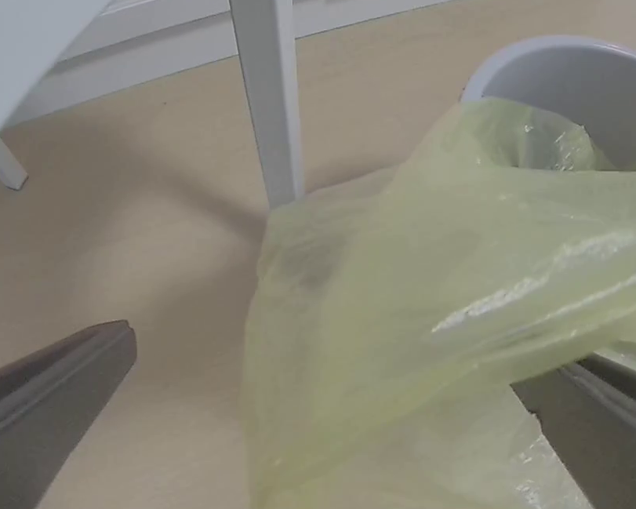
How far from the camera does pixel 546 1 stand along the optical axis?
0.617 metres

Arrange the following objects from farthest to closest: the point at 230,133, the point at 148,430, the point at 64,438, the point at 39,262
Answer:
the point at 230,133, the point at 39,262, the point at 148,430, the point at 64,438

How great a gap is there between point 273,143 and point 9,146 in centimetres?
47.3

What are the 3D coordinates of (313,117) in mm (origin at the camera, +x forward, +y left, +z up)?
(494, 6, 172)

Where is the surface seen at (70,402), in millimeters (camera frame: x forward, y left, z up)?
(75, 48, -32)

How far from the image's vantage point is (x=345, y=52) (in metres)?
0.543

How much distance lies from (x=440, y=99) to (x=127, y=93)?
44.1cm

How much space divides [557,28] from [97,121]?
77.4 cm

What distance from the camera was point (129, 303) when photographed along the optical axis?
396 mm

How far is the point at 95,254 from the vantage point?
417mm

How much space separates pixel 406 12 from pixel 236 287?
0.521m

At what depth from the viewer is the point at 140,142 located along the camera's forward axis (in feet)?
1.569

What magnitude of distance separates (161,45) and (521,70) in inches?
17.94

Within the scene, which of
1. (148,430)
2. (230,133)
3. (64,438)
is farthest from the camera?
(230,133)

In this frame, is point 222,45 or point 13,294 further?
point 222,45

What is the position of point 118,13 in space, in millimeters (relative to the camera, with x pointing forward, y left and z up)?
(399, 246, 276)

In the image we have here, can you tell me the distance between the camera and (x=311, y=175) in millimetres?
461

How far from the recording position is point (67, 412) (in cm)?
7.5

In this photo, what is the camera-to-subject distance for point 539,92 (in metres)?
0.247

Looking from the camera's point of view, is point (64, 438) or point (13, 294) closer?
point (64, 438)

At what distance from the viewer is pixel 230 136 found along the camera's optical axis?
480mm

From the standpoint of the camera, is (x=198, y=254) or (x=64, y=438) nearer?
(x=64, y=438)

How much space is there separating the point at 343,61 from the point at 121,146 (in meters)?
0.330
